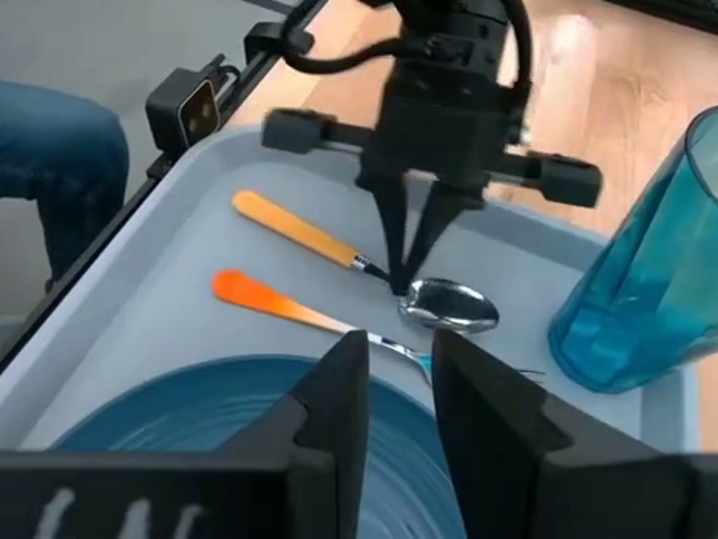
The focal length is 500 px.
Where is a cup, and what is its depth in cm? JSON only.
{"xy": [715, 267], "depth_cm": 18.8}
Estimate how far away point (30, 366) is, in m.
0.256
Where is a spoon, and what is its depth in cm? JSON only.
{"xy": [442, 305], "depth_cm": 31.4}
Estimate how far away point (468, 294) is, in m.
0.320
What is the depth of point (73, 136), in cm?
67.9
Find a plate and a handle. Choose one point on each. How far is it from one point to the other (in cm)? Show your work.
Plate: at (181, 414), depth ≈ 25.5 cm
Handle: at (252, 206), depth ≈ 34.7 cm
Gap across the image ≈ 11.8 cm
Depth gap = 34.7 - 25.5 = 9.2 cm
Straight-line distance = √(gap across the image² + depth gap²) = √(11.8² + 9.2²) = 15.0 cm
